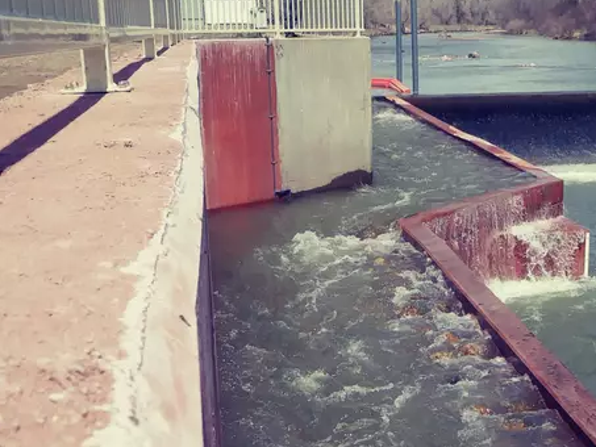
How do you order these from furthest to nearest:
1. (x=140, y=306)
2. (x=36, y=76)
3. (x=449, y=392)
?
1. (x=36, y=76)
2. (x=449, y=392)
3. (x=140, y=306)

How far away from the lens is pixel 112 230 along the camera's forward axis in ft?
6.81

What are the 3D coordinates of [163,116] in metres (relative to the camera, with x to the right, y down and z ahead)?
(-0.61, -0.49, 4.62)

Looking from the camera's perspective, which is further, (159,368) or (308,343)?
(308,343)

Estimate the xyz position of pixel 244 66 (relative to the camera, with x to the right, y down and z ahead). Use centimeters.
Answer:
(-61, -183, 1159)

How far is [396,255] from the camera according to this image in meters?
8.55

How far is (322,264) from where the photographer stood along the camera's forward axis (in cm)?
864

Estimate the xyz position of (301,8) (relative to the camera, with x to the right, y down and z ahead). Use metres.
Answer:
(0.08, -2.78, 12.83)

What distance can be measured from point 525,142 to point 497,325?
1309cm

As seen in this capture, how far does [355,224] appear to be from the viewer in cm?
1019

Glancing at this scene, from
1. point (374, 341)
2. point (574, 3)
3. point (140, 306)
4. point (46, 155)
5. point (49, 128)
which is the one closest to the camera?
point (140, 306)

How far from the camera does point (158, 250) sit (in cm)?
183

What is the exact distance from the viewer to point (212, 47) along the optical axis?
11.3 metres

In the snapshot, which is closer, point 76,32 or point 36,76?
point 76,32

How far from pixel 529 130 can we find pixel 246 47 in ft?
29.4

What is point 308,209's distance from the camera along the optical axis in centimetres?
1133

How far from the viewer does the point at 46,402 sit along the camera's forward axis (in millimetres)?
1175

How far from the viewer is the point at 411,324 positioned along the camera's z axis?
6814 millimetres

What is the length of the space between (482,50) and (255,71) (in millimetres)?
48577

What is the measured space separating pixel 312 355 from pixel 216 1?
7.53 meters

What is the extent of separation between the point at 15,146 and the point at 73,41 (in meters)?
1.13

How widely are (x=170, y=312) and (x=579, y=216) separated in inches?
544

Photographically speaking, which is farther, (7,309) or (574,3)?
(574,3)
